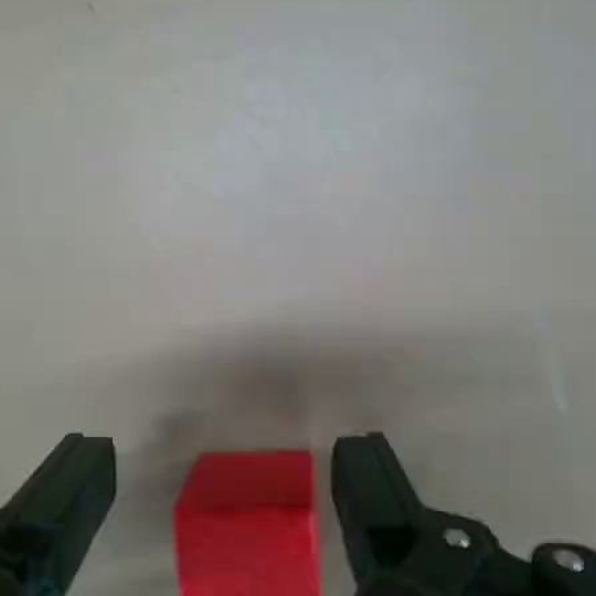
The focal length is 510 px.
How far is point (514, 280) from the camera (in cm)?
20.8
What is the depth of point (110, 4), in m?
0.21
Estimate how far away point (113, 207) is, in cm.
21.8
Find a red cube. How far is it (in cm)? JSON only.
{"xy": [245, 518], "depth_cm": 17.2}
